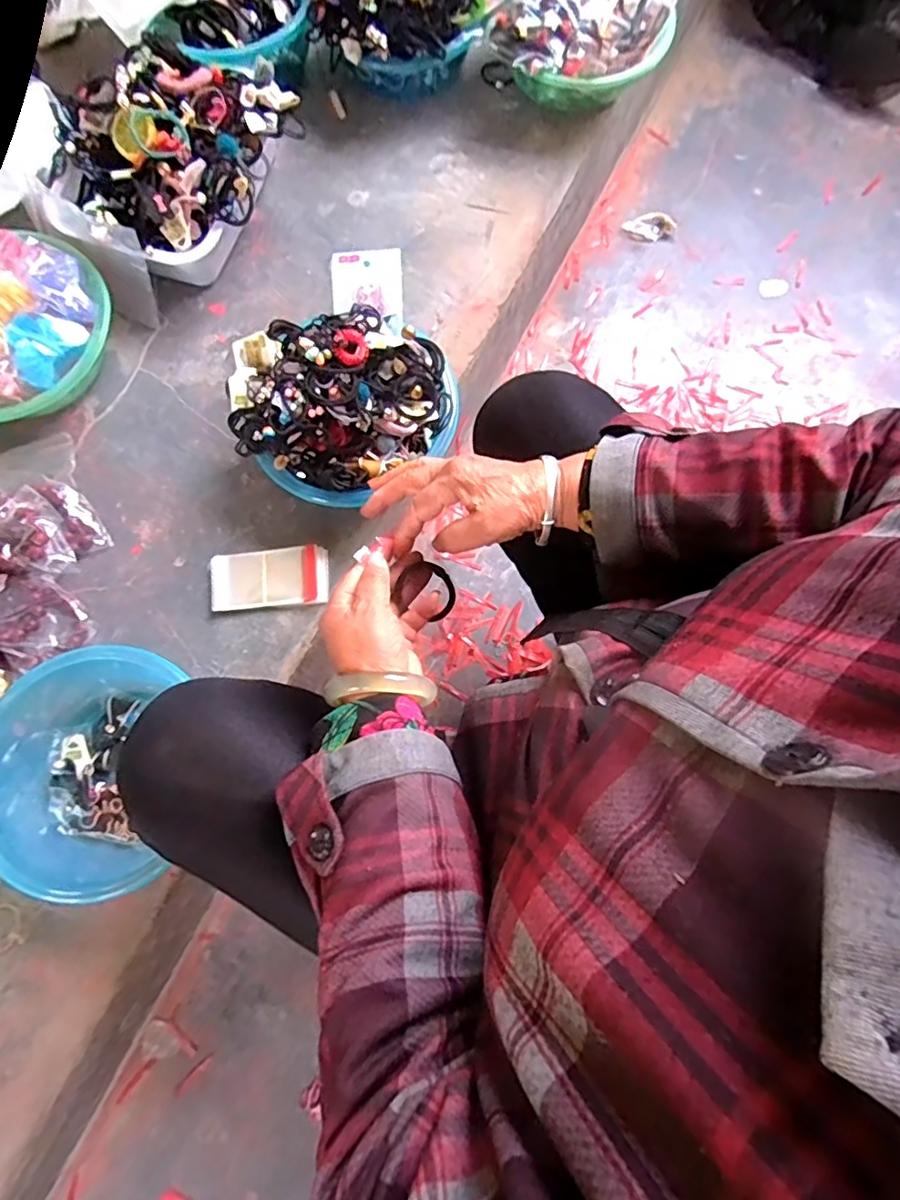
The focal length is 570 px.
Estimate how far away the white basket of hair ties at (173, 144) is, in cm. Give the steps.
Edges: (55, 134), (301, 134)
Physical size ≈ 29.8 cm
Apparent size = 301 - 55 = 246 px
Depth = focal length * physical size / apparent size = 570 * 29.8 / 246 = 69.0 cm
